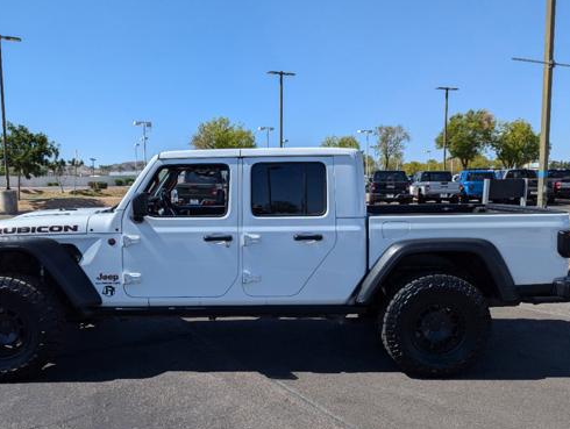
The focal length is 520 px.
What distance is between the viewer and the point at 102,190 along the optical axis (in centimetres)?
5711

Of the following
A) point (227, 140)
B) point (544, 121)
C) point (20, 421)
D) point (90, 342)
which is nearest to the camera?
point (20, 421)

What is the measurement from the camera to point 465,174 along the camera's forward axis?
30026mm

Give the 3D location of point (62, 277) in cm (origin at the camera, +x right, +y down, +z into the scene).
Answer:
(-185, 52, 424)

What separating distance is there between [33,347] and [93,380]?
1.89ft

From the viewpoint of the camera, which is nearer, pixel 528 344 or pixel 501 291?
pixel 501 291

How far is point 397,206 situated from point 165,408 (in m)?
3.30

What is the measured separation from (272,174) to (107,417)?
91.3 inches

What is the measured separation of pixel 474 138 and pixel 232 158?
5873 centimetres

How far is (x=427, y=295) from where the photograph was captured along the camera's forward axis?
4436mm

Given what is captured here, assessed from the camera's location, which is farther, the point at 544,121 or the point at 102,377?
the point at 544,121

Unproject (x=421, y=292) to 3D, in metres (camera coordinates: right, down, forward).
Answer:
(1.13, 0.65, 4.43)

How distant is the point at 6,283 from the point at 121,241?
101 cm

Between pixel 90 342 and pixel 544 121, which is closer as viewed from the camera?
pixel 90 342

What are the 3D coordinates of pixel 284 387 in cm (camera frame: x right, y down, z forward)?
(-1, 140, 420)

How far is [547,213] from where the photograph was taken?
15.5 feet

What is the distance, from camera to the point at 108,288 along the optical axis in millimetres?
4409

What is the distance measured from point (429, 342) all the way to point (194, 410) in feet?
6.84

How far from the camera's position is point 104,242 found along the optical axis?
4386 millimetres

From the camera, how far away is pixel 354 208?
177 inches

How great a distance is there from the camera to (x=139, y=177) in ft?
14.6

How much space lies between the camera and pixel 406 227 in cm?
449

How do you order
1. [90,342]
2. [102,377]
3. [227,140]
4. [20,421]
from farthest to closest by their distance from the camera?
[227,140], [90,342], [102,377], [20,421]
